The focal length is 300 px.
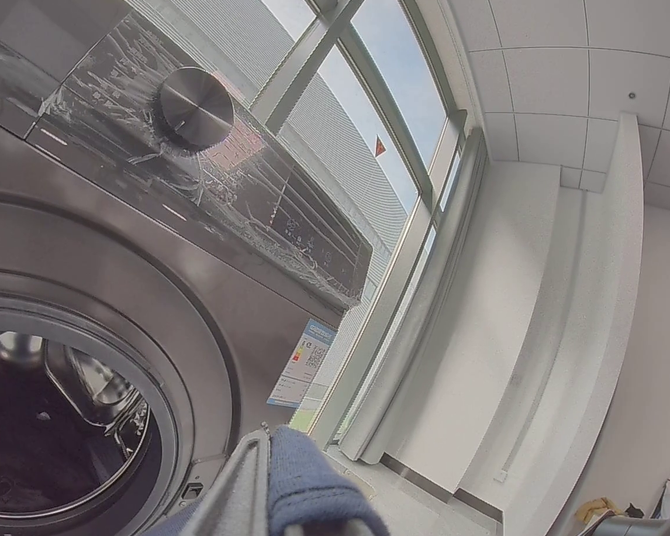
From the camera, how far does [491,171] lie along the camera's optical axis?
2680 millimetres

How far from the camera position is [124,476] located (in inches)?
10.01

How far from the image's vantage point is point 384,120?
66.79 inches

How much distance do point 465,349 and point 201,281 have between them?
7.827 ft

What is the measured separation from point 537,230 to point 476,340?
3.414 feet

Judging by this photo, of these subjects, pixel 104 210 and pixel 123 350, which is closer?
pixel 104 210

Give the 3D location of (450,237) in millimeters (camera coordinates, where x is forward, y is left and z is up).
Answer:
(2298, -883, 232)

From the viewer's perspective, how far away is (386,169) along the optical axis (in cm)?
184.4

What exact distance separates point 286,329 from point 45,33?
12.41 inches

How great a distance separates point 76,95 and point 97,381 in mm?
502

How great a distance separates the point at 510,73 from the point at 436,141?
0.756 m

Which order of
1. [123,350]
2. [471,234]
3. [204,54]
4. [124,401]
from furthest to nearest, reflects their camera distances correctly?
[471,234]
[204,54]
[124,401]
[123,350]

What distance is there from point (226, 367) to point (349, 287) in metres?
0.171

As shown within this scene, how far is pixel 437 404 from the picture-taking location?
2.167m

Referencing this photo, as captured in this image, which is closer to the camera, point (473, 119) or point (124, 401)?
point (124, 401)

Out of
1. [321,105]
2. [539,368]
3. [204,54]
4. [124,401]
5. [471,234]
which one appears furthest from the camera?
[471,234]

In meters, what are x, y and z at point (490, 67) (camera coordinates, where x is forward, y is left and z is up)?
(1.857, -1.162, 1.395)

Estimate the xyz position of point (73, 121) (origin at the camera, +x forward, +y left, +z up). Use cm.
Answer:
(12.4, 14.7, 8.9)

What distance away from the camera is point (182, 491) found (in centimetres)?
25.7

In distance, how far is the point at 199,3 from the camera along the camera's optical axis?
2.520 ft

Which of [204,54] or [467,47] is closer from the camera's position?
[204,54]

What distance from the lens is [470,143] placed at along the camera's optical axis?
8.161 ft

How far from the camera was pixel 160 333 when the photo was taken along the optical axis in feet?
0.692
